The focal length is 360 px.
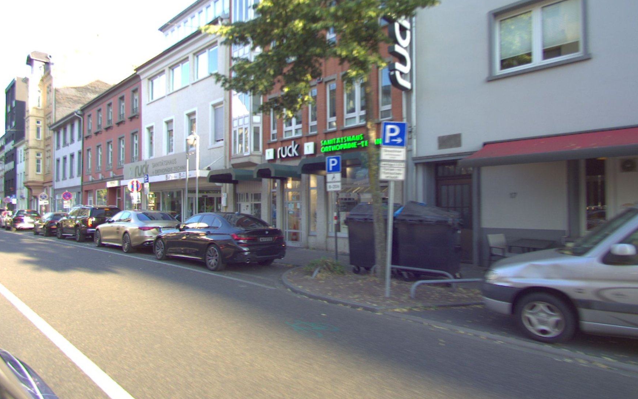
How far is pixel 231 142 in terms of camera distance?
1622 cm

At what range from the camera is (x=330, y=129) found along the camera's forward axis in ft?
41.0

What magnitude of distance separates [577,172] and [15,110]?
65530mm

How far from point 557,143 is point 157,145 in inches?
795

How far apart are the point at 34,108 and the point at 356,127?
142 ft

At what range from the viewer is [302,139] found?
13.2m

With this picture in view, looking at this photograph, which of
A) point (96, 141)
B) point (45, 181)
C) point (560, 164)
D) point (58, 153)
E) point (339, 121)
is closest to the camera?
point (560, 164)

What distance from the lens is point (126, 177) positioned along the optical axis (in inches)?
837

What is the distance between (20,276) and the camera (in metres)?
7.80

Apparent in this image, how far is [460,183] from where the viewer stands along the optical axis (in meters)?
9.75

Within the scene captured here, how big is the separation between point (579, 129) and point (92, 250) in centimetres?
1551

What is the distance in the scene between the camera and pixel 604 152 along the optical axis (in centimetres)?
598

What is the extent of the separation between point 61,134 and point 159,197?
74.4ft

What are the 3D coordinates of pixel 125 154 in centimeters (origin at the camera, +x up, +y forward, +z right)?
(295, 2459, -1307)

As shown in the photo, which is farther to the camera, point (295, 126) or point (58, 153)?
point (58, 153)

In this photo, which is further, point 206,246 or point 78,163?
point 78,163

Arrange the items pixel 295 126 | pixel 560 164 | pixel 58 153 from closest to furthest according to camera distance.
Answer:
1. pixel 560 164
2. pixel 295 126
3. pixel 58 153

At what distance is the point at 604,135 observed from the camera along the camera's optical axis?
6.80 m

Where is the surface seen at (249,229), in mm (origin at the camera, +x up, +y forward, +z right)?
(-686, 8672, -1642)

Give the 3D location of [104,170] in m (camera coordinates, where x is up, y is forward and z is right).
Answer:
(2.08, 27.21, -16.03)

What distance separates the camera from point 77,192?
31582 mm

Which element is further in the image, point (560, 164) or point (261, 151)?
point (261, 151)

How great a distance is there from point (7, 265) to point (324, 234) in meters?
8.78
